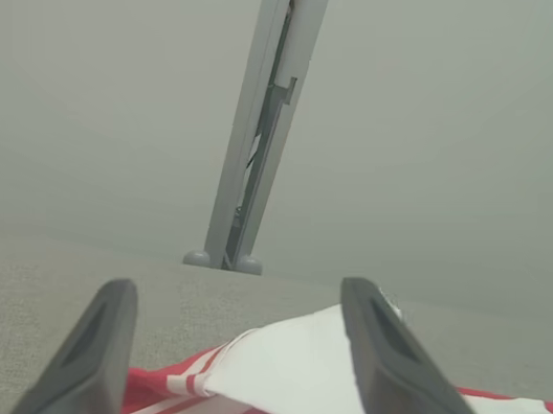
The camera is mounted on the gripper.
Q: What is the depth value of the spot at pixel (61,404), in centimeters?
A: 7.0
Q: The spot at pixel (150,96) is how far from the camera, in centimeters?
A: 62.5
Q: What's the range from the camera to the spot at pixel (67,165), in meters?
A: 0.642
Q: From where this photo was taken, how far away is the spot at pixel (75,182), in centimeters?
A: 65.1
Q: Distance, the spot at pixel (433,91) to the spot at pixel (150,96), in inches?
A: 13.9
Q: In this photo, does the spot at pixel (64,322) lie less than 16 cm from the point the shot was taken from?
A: nope
